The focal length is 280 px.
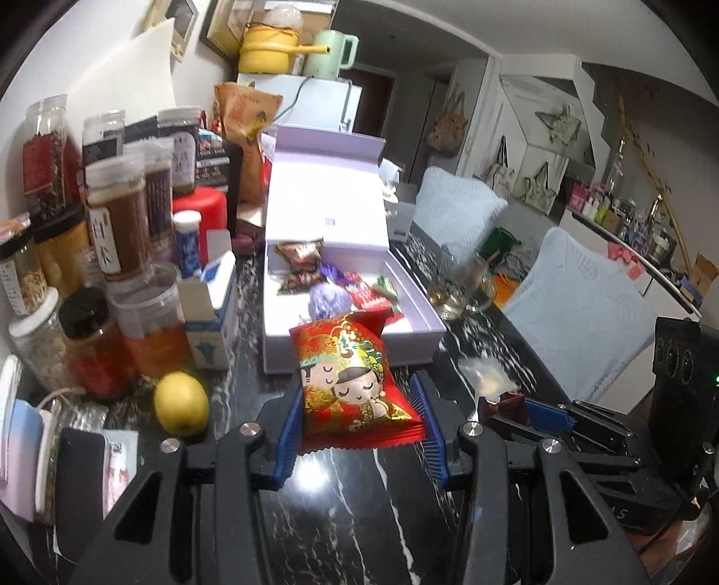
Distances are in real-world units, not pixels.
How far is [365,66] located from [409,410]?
4.222 m

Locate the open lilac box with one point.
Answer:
(299, 348)

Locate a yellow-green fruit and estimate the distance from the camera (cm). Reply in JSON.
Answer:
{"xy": [181, 403], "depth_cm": 18.9}

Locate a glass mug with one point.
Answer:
(459, 288)

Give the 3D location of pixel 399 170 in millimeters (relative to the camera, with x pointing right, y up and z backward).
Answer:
(99, 323, -604)

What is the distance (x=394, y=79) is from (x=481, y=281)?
4.029 m

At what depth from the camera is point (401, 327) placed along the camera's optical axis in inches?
16.32

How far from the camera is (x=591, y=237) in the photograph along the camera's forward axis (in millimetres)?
1210

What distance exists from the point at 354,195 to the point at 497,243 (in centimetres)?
191.3

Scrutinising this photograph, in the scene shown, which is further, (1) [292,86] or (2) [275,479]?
(1) [292,86]

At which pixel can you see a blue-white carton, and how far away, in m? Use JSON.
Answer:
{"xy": [216, 311], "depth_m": 0.240}

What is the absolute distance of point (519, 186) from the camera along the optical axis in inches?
80.06

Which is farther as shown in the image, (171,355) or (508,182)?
(508,182)

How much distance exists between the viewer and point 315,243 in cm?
44.0

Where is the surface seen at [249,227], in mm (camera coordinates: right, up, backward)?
(-199, 142, -465)

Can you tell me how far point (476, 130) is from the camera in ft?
5.419

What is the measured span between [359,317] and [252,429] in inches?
2.60

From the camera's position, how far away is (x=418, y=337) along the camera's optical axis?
1.082 ft

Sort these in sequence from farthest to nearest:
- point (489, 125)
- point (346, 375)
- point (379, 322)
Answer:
point (489, 125)
point (379, 322)
point (346, 375)

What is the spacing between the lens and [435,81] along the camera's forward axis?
2360 mm

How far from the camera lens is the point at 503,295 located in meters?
1.521
